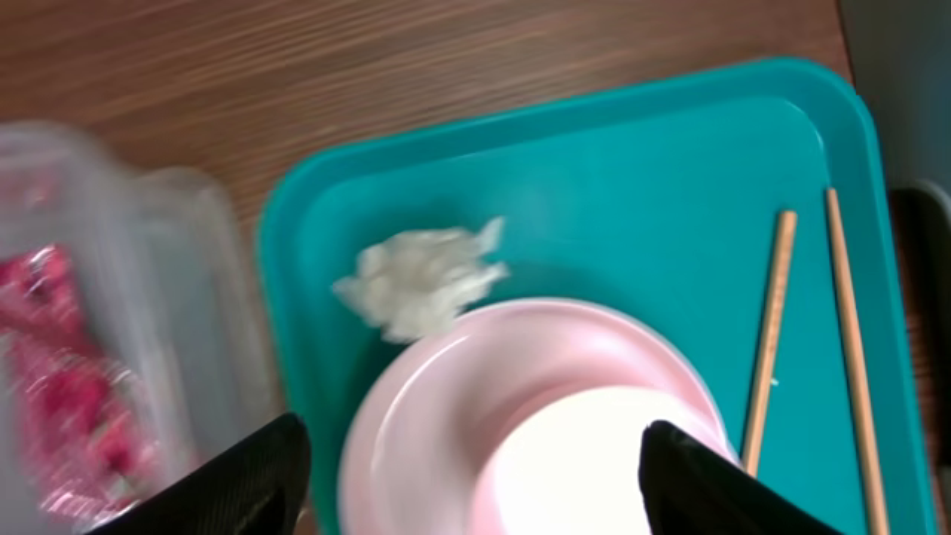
left or right of the gripper, the chopstick @ (x=877, y=511)?
Options: right | left
-> right
Advance the TCP 40 millimeters along its approach direction: would it remain short of the chopstick @ (x=877, y=511)?
Options: No | Yes
-> Yes
